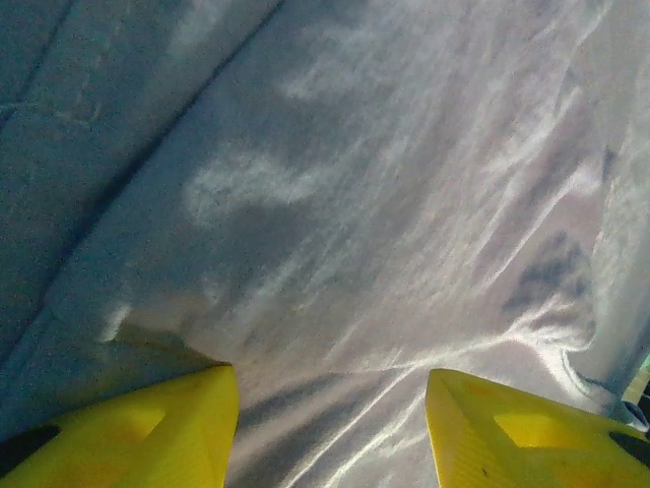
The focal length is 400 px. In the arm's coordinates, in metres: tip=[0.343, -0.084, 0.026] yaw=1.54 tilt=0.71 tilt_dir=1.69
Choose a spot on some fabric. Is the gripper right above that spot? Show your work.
Fabric: pixel (371, 208)
Going straight down, the gripper lands at: (289, 354)
Gap right in the picture ≈ 0.028 m
Gap up in the picture ≈ 0.035 m
Picture right, in the arm's axes = (cos(yaw), sin(yaw)) = (cos(1.54), sin(1.54)) = (0.031, 1.000)
Picture up, in the arm's axes = (-sin(yaw), cos(yaw)) = (-1.000, 0.031)
Move = gap right · picture right + gap up · picture up = 0.028 · (0.031, 1.000) + 0.035 · (-1.000, 0.031) = (-0.034, 0.029) m
New position = tip + move = (0.343, -0.084) + (-0.034, 0.029) = (0.309, -0.055) m
Distance to move = √((-0.034)² + 0.029²) = 0.045 m
Lined up (within 0.02 m)? 0.045 ≥ 0.02, so no
